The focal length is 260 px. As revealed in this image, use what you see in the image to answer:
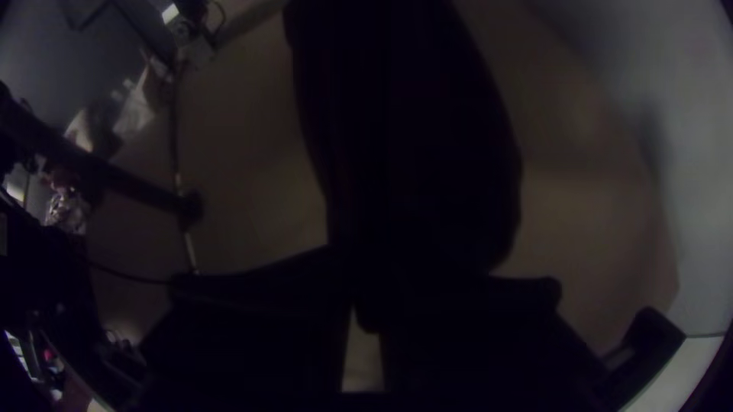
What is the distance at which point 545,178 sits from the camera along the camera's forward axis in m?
0.300

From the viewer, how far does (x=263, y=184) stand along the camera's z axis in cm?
33.3

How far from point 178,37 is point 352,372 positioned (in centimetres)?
62.7

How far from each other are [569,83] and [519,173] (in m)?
0.251

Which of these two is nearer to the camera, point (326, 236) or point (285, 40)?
point (326, 236)

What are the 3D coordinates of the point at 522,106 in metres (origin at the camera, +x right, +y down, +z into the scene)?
(0.234, -0.103, 0.337)

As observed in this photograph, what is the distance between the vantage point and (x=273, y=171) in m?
0.337

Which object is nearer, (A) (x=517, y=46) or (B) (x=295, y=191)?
(B) (x=295, y=191)

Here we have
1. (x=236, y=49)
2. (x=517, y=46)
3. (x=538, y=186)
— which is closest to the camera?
(x=538, y=186)

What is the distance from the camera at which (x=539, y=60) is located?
36.3 centimetres

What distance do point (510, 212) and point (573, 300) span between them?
18.2 cm

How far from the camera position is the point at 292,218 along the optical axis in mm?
314

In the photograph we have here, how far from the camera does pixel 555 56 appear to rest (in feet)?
1.199

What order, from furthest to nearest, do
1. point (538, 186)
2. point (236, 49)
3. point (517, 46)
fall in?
1. point (236, 49)
2. point (517, 46)
3. point (538, 186)

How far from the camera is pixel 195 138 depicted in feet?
1.218

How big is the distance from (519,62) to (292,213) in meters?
0.430

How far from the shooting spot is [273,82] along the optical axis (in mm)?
389

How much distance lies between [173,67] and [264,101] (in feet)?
1.055

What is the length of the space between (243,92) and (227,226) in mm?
220

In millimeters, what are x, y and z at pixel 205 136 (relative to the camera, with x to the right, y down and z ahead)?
(-265, -62, 369)

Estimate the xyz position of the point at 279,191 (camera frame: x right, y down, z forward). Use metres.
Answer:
(-0.114, 0.021, 0.327)

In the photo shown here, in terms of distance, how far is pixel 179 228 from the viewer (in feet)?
1.057

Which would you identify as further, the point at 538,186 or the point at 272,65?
the point at 272,65
